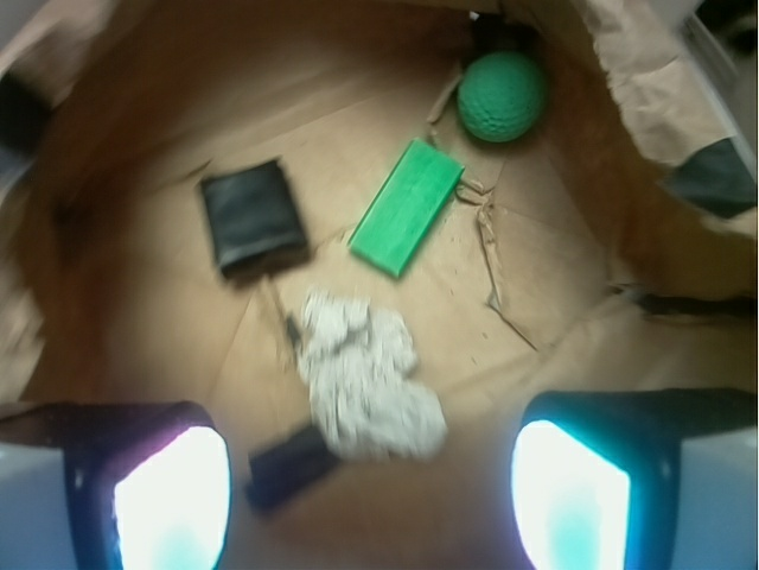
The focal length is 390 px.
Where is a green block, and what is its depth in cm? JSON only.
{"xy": [404, 207], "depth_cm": 18.8}
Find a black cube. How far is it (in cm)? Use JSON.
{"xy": [252, 217], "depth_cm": 17.4}
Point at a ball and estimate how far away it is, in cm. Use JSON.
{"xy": [502, 97], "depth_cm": 17.4}
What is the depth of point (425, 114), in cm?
20.6
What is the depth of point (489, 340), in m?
0.190
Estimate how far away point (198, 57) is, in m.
0.185
